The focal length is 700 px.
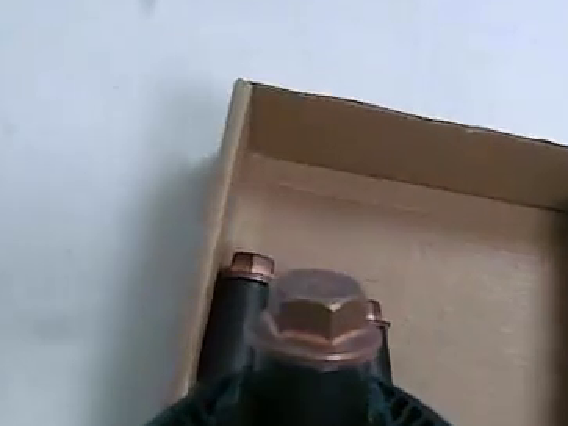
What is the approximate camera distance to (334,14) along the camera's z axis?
0.292 metres

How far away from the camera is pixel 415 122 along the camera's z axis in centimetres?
22.8

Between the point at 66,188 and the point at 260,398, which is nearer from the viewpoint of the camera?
the point at 260,398

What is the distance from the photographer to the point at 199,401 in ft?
0.380

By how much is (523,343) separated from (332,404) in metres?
0.164

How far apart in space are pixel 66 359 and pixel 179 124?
93 mm

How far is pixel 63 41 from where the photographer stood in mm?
274

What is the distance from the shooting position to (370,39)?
29.0cm

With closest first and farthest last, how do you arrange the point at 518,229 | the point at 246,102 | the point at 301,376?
the point at 301,376 → the point at 246,102 → the point at 518,229

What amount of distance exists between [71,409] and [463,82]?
193 mm

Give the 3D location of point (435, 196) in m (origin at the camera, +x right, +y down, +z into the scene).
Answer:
(0.058, -0.006, 0.267)

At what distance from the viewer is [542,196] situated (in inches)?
10.31

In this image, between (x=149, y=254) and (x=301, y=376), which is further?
(x=149, y=254)

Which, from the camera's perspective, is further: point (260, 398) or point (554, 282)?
point (554, 282)

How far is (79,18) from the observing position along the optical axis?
0.278 meters

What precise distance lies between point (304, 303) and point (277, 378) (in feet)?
0.043

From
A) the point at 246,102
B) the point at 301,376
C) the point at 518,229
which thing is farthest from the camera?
the point at 518,229

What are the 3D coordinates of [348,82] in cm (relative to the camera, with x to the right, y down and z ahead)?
(2.5, -5.1, 28.1)

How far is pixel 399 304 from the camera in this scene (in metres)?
0.253

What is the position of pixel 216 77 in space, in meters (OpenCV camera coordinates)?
(-0.025, -0.051, 0.276)

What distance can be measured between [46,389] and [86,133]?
9.1 centimetres

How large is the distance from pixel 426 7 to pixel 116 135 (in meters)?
0.137

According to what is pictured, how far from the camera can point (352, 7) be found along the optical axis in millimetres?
294
